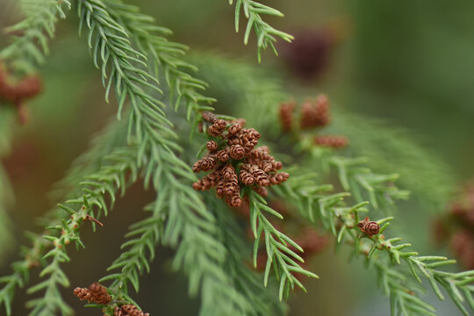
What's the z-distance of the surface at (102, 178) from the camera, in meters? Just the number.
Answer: 0.228
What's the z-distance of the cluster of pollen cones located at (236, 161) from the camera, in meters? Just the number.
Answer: 0.227
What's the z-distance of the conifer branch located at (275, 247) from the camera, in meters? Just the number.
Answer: 0.216
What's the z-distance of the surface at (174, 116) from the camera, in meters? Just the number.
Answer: 0.282
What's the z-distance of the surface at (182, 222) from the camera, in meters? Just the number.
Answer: 0.221
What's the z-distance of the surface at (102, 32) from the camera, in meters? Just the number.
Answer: 0.225
